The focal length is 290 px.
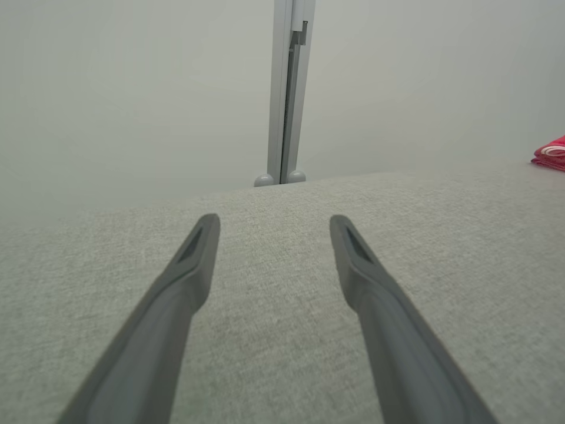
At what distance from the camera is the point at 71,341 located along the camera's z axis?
0.360 feet

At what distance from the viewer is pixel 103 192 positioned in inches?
18.27

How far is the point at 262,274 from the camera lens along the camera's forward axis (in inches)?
5.74

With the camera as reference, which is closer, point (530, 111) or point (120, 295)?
point (120, 295)

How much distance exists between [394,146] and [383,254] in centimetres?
53.4

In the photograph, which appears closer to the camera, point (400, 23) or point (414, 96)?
point (400, 23)

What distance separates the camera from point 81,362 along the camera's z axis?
0.337 ft

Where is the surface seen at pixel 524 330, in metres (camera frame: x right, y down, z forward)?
(0.104, 0.051, 0.121)

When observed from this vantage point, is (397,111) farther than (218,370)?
Yes

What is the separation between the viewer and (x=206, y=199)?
22.2 centimetres

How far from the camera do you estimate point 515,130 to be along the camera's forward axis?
2.398ft

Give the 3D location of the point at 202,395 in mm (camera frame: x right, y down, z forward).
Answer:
(-27, 61, 95)

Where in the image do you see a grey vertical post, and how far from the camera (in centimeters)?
[288,89], 50.5 centimeters

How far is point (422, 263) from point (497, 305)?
0.038 meters

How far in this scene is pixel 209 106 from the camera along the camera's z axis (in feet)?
1.489

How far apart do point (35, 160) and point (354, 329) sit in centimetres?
50.0

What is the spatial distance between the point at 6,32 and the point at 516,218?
22.28 inches

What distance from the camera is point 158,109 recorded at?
0.430 meters
